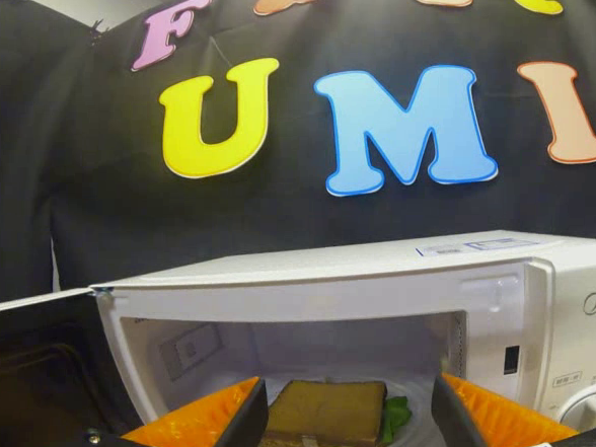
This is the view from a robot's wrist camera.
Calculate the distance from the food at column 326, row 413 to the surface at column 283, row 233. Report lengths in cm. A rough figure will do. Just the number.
44
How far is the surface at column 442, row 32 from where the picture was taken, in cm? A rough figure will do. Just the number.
58
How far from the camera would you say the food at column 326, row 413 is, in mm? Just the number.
272
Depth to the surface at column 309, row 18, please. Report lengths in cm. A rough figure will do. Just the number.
69
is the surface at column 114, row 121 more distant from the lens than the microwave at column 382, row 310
Yes.
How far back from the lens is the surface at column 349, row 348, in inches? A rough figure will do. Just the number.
17
